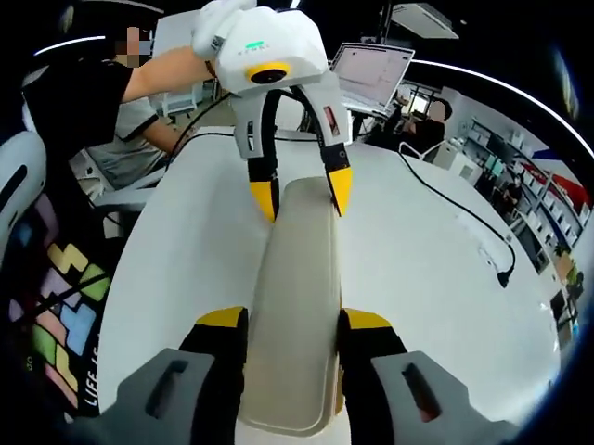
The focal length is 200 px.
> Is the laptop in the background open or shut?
The laptop in the background is open.
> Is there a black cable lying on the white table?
Yes, there is.
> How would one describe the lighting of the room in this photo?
Bright, artificial indoor lighting.
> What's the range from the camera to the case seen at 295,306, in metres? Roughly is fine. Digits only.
0.11
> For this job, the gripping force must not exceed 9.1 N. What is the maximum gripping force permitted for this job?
The maximum permitted gripping force is 9.1 N.
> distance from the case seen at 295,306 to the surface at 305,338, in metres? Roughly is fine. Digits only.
0.02
